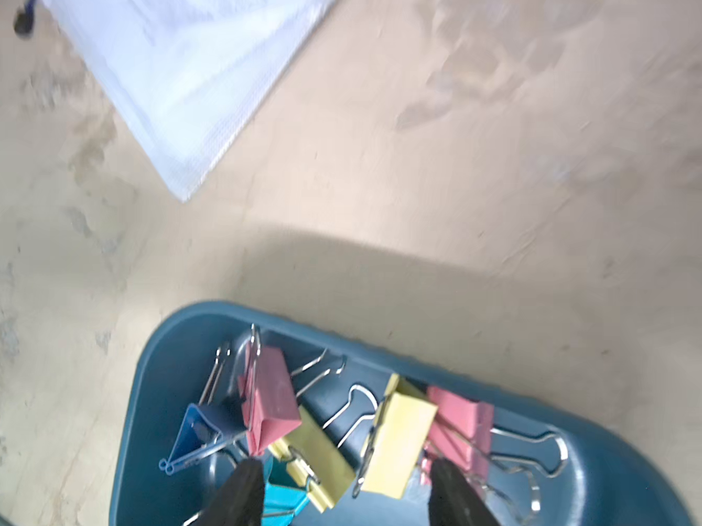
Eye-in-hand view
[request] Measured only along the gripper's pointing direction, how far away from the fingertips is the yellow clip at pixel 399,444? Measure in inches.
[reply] ~2.6 inches
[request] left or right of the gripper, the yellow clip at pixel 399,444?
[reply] right
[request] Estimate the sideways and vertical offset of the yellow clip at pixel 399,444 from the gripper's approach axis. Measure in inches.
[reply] right 1.0 inches, down 2.5 inches
